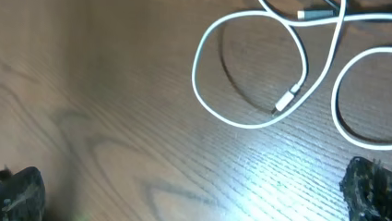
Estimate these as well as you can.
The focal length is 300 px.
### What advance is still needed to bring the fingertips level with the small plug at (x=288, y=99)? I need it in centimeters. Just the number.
14.1

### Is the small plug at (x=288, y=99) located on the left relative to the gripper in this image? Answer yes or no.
no

